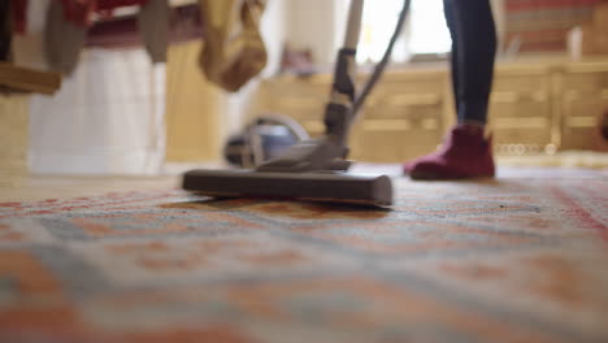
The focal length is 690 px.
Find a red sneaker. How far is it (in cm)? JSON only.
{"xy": [456, 157], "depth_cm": 168.6}
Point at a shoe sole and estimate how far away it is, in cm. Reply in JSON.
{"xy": [444, 178], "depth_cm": 168.9}
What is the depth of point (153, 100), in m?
2.360
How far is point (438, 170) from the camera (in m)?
1.680
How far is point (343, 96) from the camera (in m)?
1.266
